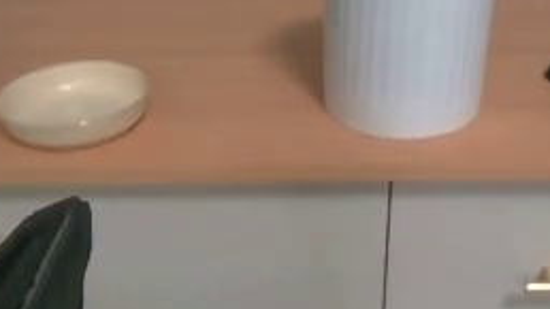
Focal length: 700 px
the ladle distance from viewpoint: not found
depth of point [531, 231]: 23.4 inches
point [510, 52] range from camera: 28.9 inches
